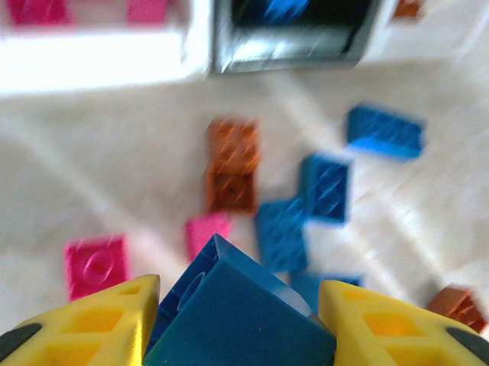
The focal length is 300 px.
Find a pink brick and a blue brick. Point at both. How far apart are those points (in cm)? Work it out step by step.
Pink brick: pixel (95, 261), depth ≈ 16.3 cm
Blue brick: pixel (391, 133), depth ≈ 23.9 cm
Gap in the image plane ≈ 21.6 cm
Depth gap = 23.9 − 16.3 = 7.6 cm
Distance = √(gap in the image plane² + depth gap²) = √(21.6² + 7.6²) = 22.9 cm
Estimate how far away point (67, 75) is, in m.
0.162
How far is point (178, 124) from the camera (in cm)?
21.0
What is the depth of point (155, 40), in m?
0.168
